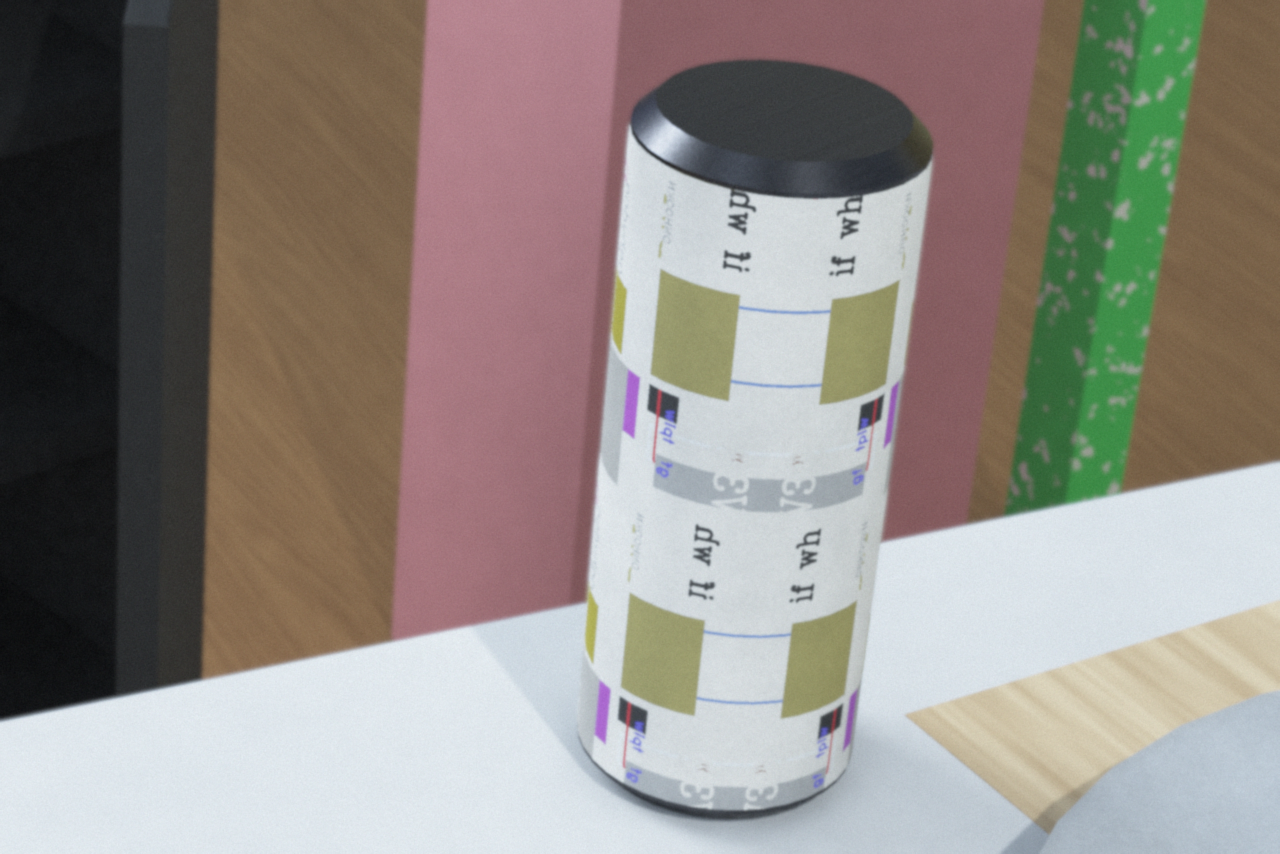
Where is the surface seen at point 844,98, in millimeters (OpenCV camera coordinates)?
(36, -58, 586)

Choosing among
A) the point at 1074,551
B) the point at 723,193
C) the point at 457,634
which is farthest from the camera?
the point at 1074,551

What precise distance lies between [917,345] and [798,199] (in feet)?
4.53

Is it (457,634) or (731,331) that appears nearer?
(731,331)

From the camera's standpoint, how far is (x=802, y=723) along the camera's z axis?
2.009 feet

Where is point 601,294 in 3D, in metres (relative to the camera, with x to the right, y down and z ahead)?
(-0.021, -0.072, 1.807)

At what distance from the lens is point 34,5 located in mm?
1426

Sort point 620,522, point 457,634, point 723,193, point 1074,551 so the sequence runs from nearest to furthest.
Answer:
point 723,193 → point 620,522 → point 457,634 → point 1074,551

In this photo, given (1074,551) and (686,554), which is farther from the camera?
(1074,551)

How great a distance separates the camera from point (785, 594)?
596 mm

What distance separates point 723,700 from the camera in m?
0.60

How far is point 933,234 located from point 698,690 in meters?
1.31

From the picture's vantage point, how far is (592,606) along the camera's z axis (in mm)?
619

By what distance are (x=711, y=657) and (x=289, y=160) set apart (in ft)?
7.33

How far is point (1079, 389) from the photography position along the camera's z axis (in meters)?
2.04

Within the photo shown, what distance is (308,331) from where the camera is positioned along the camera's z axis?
252.4 cm

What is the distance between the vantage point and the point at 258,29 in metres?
3.05

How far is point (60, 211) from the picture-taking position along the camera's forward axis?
4.781ft

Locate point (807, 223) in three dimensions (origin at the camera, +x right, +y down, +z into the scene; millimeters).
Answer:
(28, -34, 561)

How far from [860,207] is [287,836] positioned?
0.16 metres

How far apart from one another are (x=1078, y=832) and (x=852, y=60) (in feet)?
4.10
